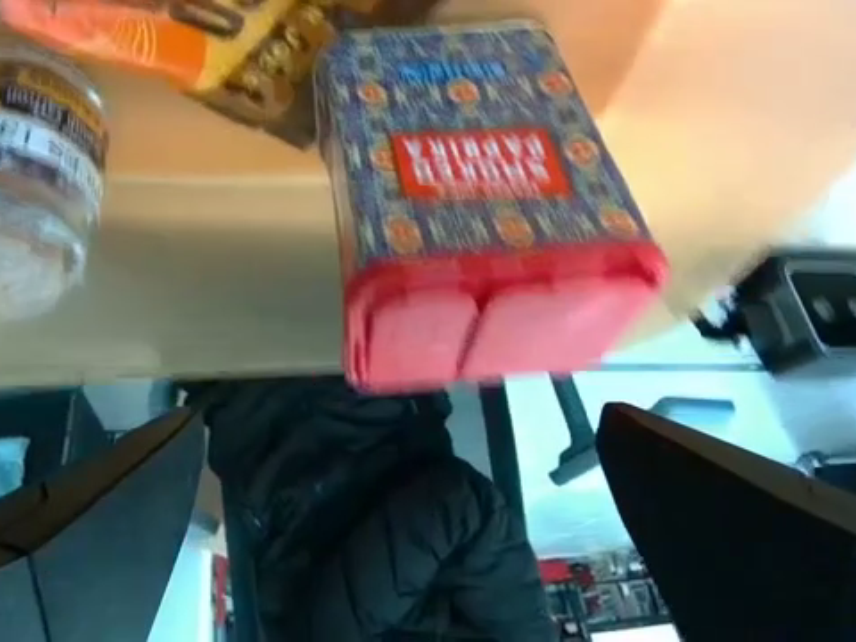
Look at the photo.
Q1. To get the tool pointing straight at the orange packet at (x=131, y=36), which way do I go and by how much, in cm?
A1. Left: 6 cm / up: 7 cm.

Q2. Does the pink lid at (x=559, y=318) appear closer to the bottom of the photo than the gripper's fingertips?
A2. No.

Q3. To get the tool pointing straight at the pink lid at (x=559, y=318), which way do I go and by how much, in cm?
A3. Right: 3 cm / up: 2 cm.

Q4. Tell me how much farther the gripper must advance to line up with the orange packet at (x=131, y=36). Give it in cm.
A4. 6 cm.

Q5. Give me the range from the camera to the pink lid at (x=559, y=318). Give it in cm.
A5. 12 cm.

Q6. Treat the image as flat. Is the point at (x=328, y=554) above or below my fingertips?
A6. Below.

